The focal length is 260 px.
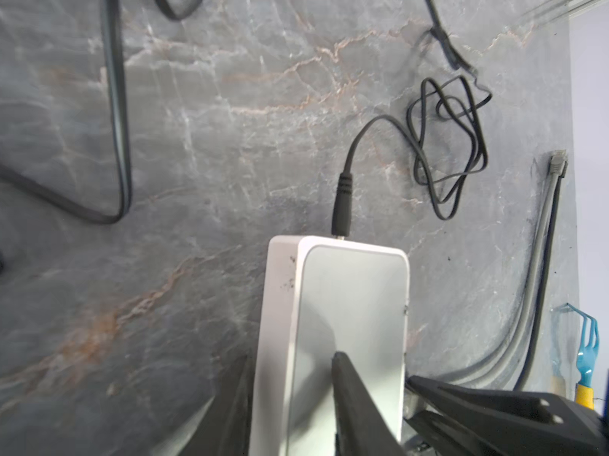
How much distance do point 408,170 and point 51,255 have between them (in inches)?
7.01

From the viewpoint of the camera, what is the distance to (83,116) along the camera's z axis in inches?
2.81

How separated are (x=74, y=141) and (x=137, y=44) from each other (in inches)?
1.44

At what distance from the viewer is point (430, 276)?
0.612ft

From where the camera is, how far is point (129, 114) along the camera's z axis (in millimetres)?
78

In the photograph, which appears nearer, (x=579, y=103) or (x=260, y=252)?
(x=260, y=252)

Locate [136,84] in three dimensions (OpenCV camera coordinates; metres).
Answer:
(-0.055, -0.044, 0.079)

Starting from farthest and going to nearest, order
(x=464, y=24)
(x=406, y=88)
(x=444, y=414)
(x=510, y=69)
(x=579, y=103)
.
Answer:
(x=579, y=103) → (x=510, y=69) → (x=464, y=24) → (x=406, y=88) → (x=444, y=414)

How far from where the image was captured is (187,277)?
3.51 inches

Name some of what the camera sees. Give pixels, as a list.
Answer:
- black round power plug [343, 205]

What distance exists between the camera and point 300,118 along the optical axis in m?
0.12

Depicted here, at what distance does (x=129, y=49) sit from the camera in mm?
78

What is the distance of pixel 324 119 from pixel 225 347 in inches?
4.19

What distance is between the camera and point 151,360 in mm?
82

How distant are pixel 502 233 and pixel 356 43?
23.1 centimetres

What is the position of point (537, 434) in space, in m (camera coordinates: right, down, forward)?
(0.097, 0.082, 0.116)

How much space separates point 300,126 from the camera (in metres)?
0.12

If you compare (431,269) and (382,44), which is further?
(431,269)
